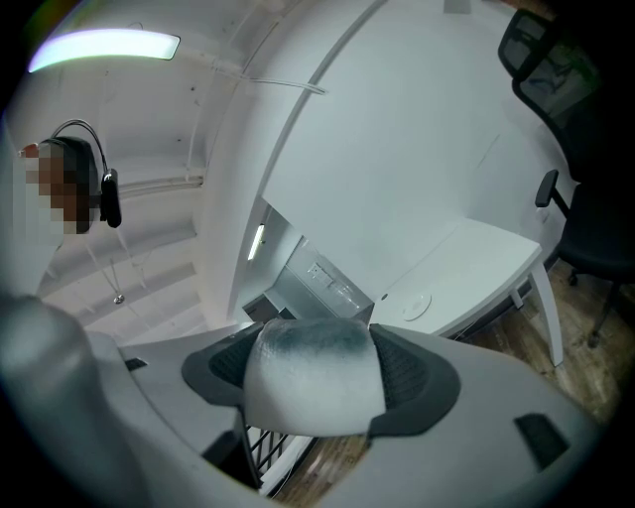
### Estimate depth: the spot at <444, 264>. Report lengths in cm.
60.1 cm

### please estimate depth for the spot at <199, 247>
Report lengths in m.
2.647 m

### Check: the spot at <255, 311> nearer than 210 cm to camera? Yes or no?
no

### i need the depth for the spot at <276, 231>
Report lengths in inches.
154.9 in

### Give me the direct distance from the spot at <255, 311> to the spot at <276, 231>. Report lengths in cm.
270.1 cm

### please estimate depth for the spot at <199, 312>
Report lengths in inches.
182.7 in

